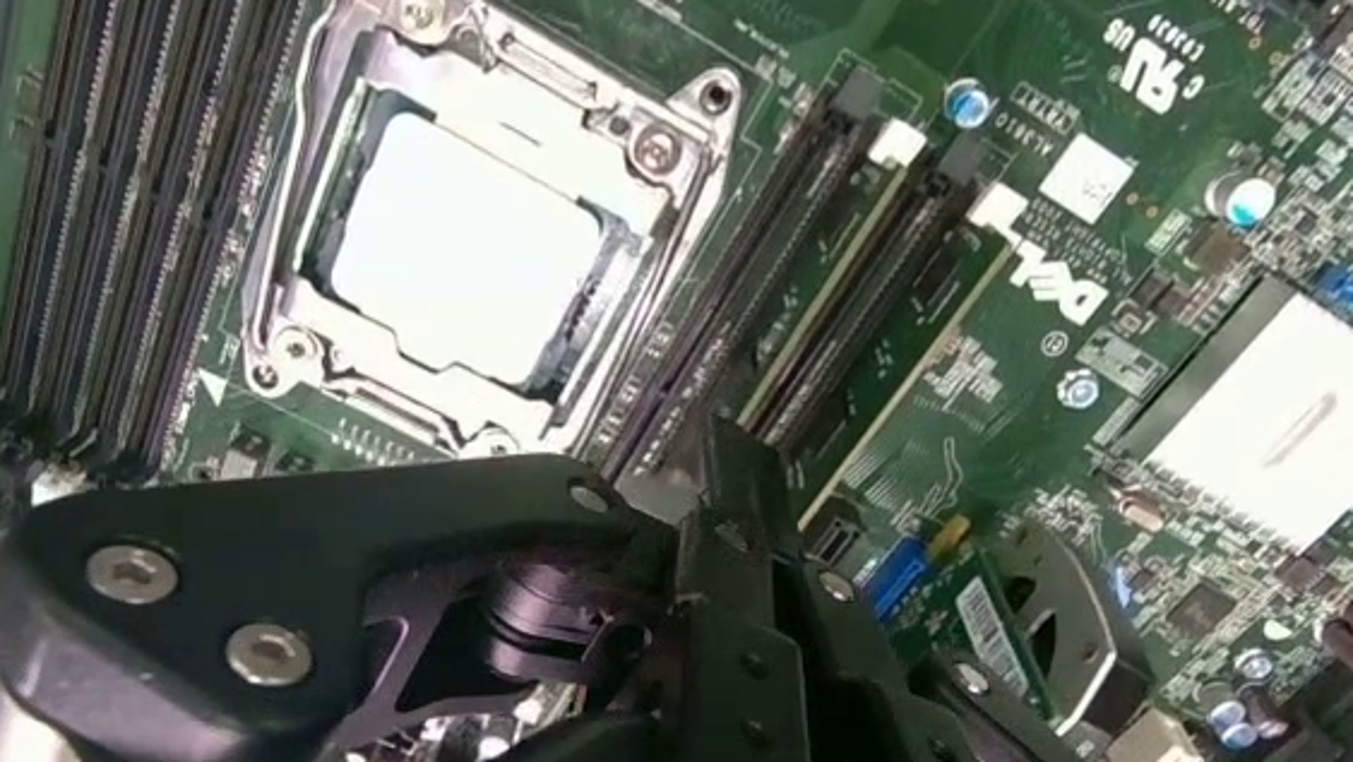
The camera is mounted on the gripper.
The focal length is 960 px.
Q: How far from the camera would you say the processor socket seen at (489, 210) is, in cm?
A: About 17.7cm from the camera.
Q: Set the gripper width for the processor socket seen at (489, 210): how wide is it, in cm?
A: Probably around 7.6cm.
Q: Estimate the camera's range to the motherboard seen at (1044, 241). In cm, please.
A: Approximately 18.1cm.
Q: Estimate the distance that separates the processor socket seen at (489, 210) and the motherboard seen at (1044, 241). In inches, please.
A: roughly 4.1in
